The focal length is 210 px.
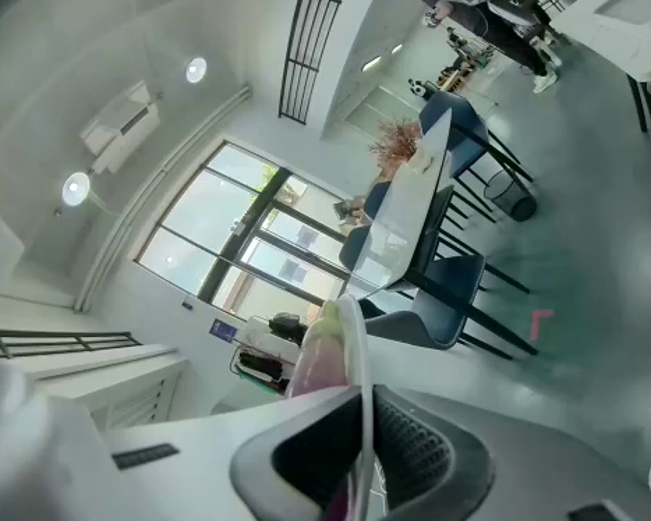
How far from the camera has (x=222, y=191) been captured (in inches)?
187.53

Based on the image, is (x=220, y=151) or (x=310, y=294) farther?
(x=220, y=151)

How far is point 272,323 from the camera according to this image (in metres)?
3.520

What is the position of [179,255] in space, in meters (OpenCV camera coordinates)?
(-3.096, -0.164, 4.203)

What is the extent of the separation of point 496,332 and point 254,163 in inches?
227.96

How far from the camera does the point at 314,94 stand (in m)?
4.176

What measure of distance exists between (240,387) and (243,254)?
2.627 m

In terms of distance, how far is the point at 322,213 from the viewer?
5.027m

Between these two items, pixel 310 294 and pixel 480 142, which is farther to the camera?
pixel 310 294

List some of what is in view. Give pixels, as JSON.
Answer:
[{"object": "plate", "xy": [354, 347]}]

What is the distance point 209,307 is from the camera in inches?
149.75

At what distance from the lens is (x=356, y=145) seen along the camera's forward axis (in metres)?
5.315

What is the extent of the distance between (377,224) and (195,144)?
5.331m

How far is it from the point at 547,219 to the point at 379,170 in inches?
193.41

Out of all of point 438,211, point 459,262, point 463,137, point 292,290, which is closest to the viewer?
point 459,262

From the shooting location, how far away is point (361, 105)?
5774 mm

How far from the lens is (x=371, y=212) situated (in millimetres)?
1516

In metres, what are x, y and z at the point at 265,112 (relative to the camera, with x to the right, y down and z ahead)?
(-1.716, -3.939, 5.178)
